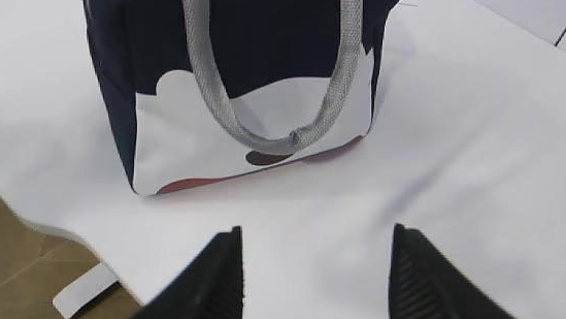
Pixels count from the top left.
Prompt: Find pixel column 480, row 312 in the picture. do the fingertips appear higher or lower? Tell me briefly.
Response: The fingertips are higher in the picture.

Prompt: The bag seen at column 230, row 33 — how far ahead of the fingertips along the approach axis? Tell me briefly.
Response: Estimated 23.8 cm.

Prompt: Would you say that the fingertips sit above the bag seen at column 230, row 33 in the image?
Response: No.

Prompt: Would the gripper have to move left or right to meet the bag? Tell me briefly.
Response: Left, as far as I can tell.

